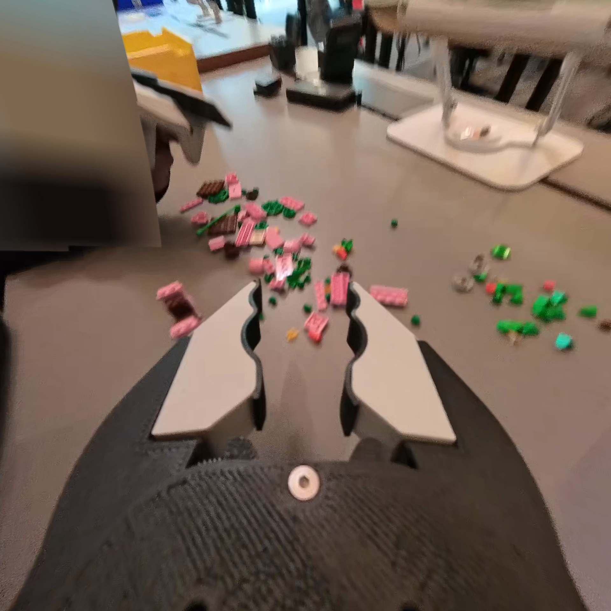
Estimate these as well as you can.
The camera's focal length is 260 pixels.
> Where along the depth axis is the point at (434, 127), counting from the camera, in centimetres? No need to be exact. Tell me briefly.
41 cm or so.
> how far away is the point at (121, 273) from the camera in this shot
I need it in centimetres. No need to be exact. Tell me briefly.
Roughly 28 cm.
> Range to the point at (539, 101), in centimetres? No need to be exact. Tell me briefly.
Somewhere near 142 cm.
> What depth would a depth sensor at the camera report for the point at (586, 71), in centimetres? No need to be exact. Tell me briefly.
The depth is 229 cm.
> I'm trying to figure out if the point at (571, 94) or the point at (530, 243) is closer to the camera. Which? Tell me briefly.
The point at (530, 243), it seems.
